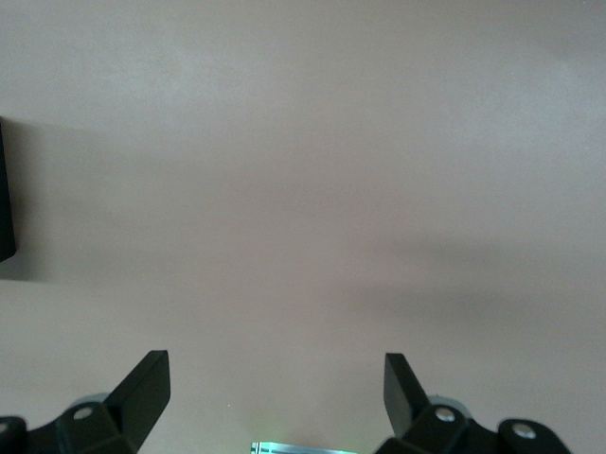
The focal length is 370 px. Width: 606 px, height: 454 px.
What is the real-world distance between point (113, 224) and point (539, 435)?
1.986 ft

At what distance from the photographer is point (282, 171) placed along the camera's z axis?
0.549 meters

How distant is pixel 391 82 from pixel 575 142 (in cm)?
28.3

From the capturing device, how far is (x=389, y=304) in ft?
1.943

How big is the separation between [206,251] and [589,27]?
2.061 feet

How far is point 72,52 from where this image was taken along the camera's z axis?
20.38 inches

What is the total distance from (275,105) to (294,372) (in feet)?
1.429

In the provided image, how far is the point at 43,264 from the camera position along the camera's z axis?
1.943 ft

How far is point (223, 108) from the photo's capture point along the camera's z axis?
0.530m

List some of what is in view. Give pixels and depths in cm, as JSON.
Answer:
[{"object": "box", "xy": [5, 189], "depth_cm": 55.9}]

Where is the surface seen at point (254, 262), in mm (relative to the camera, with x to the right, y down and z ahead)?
(-81, 54, 582)

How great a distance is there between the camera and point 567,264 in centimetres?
56.9

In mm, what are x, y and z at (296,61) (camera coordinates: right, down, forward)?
(-12, -234, 513)

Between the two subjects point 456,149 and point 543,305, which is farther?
point 543,305

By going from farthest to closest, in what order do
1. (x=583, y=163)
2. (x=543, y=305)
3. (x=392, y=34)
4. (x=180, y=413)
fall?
(x=180, y=413), (x=543, y=305), (x=583, y=163), (x=392, y=34)

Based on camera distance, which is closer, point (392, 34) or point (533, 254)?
point (392, 34)

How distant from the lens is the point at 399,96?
0.520 meters

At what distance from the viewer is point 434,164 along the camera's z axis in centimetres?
54.0
